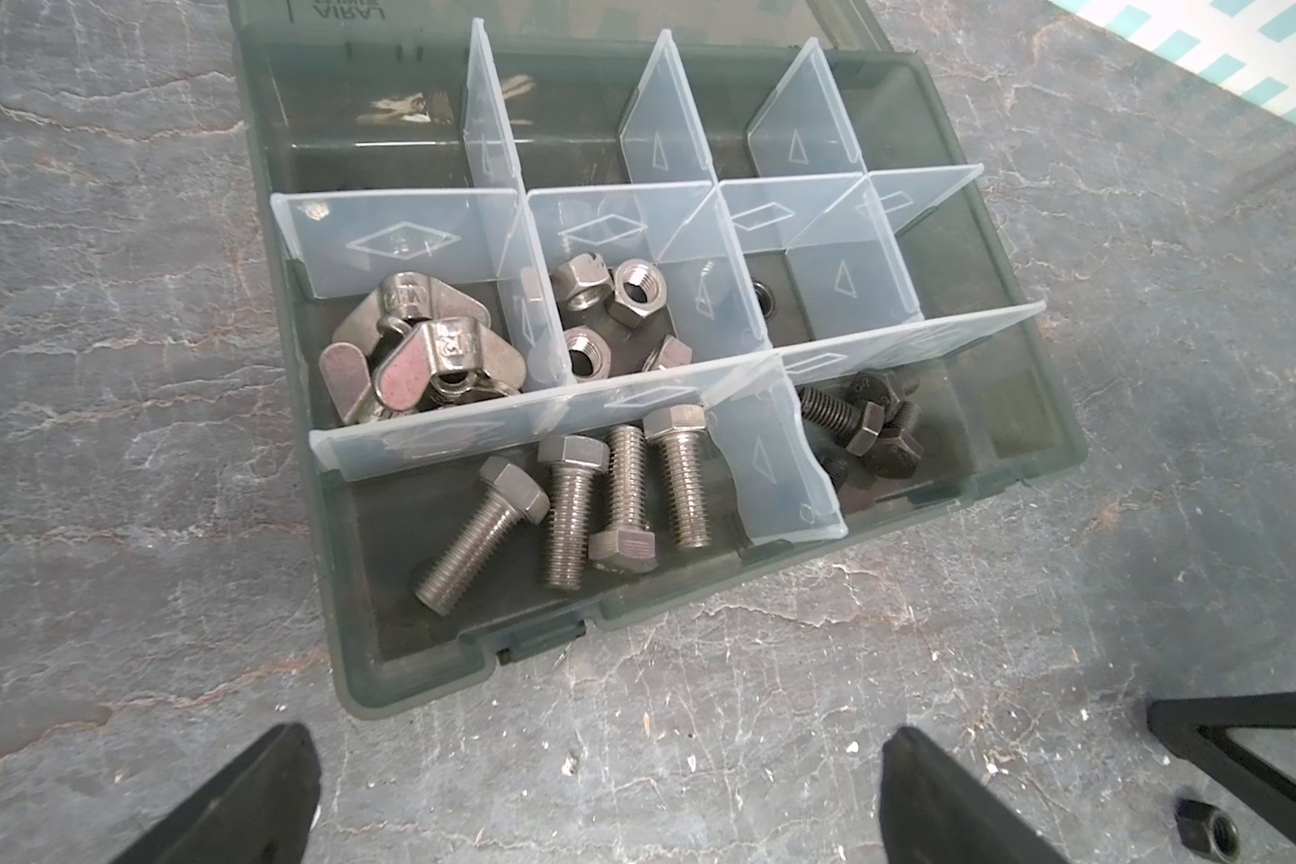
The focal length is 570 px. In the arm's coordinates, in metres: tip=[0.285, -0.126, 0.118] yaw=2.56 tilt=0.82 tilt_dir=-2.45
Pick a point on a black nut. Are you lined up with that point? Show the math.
Black nut: at (1207, 831)
Where the gripper would land if it went straight down: (486, 696)
Gap right in the picture ~ 0.326 m
Gap up in the picture ~ -0.063 m
Picture right, in the arm's axes = (cos(yaw), sin(yaw)) = (cos(2.56), sin(2.56)) = (-0.836, 0.549)
Picture up, in the arm's axes = (-sin(yaw), cos(yaw)) = (-0.549, -0.836)
Move = gap right * picture right + gap up * picture up = 0.326 * (-0.836, 0.549) + (-0.063) * (-0.549, -0.836) = (-0.238, 0.232) m
Goal = tip + move = (0.285, -0.126) + (-0.238, 0.232) = (0.047, 0.106) m
Length of the move = sqrt((-0.238)**2 + 0.232**2) = 0.332 m
Lined up (within 0.02 m)? 0.332 >= 0.02, so no
